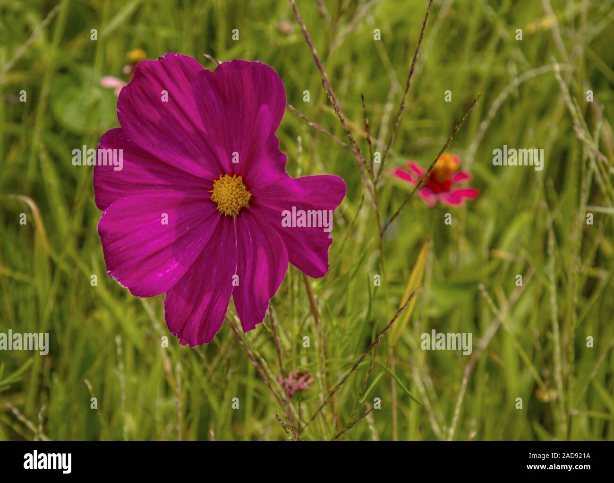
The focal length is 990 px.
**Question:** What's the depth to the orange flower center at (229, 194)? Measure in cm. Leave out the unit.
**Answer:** 27

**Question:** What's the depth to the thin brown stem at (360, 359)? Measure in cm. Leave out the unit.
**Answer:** 26

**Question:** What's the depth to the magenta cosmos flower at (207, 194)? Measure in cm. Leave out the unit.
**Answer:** 27

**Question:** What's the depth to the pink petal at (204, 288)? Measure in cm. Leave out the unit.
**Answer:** 27

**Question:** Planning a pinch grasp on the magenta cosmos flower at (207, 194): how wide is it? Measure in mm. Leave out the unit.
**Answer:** 77

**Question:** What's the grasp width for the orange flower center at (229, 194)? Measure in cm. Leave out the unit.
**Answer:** 1

